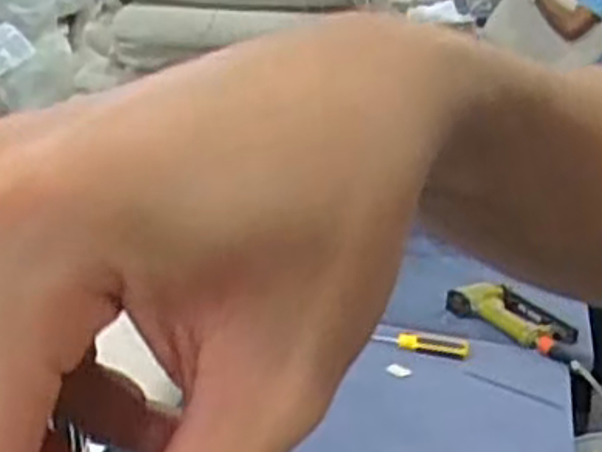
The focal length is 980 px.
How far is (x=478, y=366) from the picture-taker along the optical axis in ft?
4.592

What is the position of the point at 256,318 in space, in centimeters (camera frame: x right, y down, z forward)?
(-0.8, 1.6, 17.4)

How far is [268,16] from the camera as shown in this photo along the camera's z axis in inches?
63.67

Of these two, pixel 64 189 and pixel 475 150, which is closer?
pixel 64 189

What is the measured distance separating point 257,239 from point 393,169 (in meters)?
0.036

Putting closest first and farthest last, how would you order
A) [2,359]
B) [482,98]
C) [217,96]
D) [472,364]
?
[2,359]
[217,96]
[482,98]
[472,364]

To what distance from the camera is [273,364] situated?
177 millimetres

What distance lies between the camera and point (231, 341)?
0.573 ft

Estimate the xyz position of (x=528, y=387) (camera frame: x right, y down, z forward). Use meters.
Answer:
(0.337, 0.239, 1.423)

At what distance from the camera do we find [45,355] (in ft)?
0.497

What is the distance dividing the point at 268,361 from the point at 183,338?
1.6 centimetres

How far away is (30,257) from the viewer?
147mm

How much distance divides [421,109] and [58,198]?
82 millimetres

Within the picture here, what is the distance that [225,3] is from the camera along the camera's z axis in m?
1.626

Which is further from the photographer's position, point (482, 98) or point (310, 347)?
point (482, 98)

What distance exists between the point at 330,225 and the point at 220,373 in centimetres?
3.3

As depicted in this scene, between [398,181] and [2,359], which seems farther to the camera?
[398,181]

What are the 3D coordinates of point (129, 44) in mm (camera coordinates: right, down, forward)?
(-284, -301, 1648)

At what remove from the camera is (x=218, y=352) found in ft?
0.573

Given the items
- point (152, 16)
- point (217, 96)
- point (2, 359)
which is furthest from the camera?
point (152, 16)

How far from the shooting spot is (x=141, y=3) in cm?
161.2

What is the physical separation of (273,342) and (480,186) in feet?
0.311
